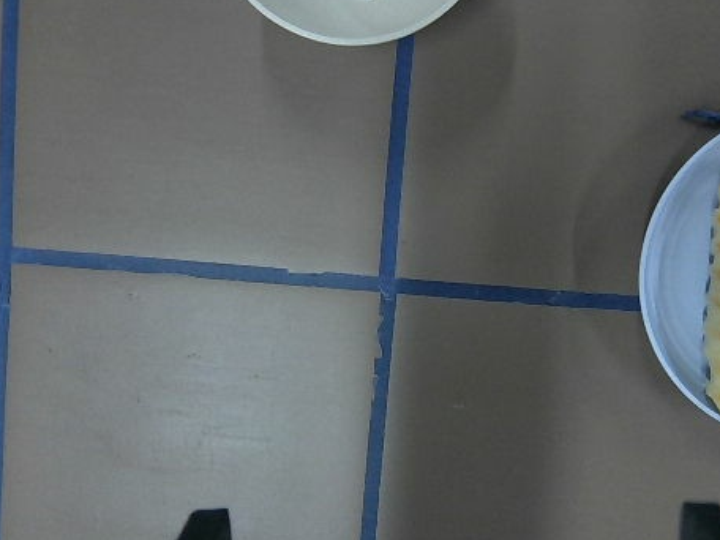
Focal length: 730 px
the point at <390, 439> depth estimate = 46.8 centimeters
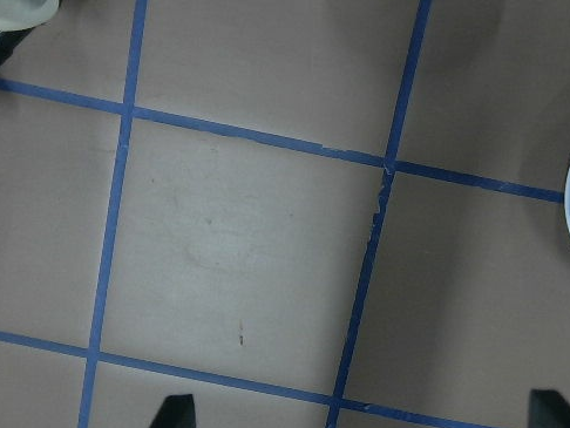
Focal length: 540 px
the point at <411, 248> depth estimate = 50.1 centimeters
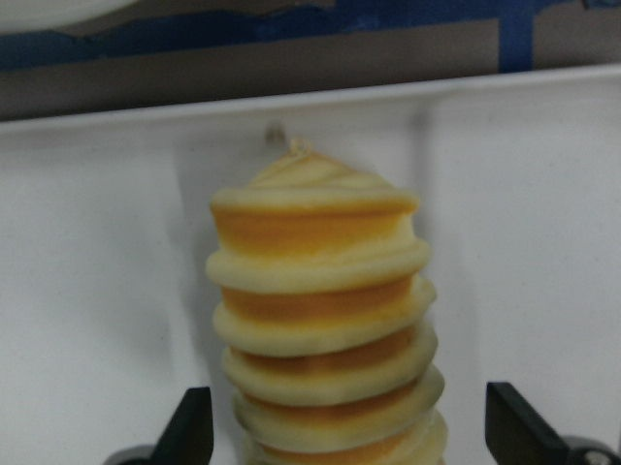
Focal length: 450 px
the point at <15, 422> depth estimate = 17.9 centimeters
